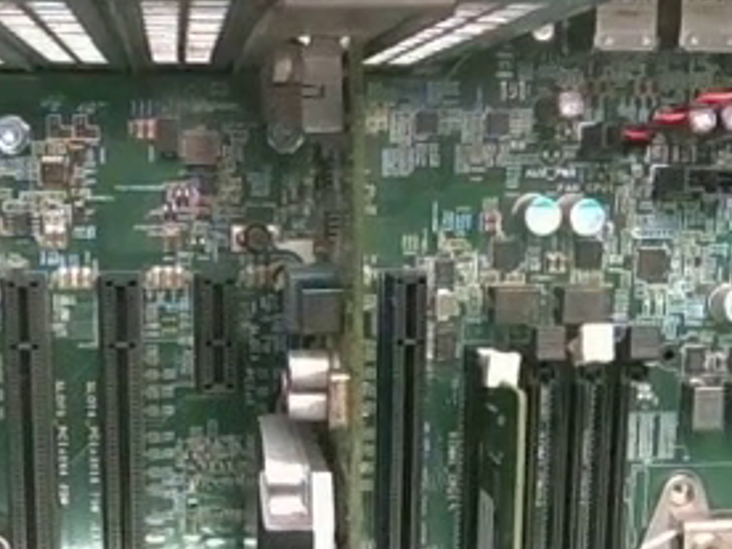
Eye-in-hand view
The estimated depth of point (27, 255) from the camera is 22.0 cm.
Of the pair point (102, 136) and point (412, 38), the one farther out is point (102, 136).
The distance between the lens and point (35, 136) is 21.9 cm.
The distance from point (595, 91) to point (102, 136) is 10.9 cm.
